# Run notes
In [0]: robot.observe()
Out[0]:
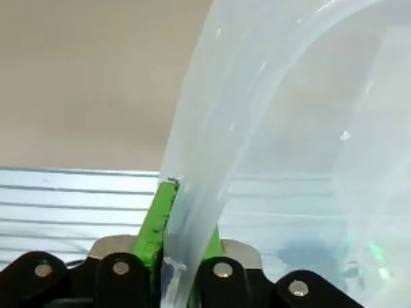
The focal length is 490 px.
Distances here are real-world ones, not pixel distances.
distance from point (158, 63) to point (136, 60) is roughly 16 mm
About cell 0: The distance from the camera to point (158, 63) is 345 mm.
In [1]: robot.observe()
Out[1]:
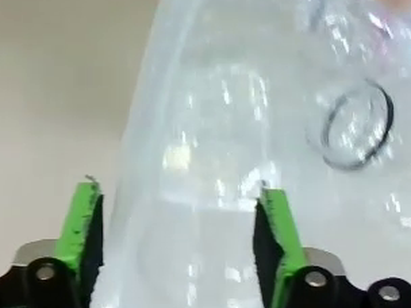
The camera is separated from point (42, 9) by 319 mm.
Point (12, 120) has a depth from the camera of 360 mm.
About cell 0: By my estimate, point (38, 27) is 306 mm from the camera.
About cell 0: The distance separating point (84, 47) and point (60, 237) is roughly 381 mm.
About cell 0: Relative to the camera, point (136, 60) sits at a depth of 339 mm.
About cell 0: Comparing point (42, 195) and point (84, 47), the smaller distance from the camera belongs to point (84, 47).
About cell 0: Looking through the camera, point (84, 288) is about 108 mm away.
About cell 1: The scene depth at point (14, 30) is 323 mm.
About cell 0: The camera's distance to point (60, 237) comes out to 636 mm.
